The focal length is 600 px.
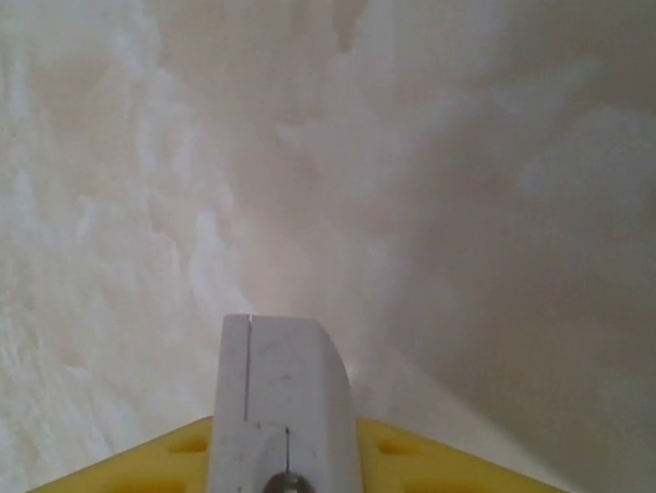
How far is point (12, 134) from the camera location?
214 millimetres

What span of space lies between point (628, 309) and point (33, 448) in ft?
0.87

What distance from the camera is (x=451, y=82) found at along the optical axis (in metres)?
0.09

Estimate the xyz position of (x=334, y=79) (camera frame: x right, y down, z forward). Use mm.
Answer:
(1, -31, 108)

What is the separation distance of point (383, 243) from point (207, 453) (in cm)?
4.9

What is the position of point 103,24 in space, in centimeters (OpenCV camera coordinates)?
(-6.2, -6.1, 15.8)

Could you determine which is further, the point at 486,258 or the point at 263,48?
the point at 263,48

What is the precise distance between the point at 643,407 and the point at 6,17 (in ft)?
0.72

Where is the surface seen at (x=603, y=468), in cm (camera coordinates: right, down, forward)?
(4.0, 3.2, 9.0)

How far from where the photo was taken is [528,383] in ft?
0.31

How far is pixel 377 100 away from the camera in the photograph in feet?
0.34

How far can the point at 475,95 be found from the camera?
9.1 centimetres

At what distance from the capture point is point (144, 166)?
0.16 metres

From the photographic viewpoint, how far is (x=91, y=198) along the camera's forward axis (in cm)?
18.1

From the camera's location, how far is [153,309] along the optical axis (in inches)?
6.62

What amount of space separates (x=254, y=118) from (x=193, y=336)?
63 mm

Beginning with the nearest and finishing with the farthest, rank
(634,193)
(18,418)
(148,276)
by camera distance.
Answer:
(634,193) < (148,276) < (18,418)

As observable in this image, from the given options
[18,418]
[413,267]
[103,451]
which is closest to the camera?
[413,267]

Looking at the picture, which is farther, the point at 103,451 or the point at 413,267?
the point at 103,451

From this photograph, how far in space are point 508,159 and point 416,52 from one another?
23mm

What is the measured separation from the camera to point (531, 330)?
0.09 meters
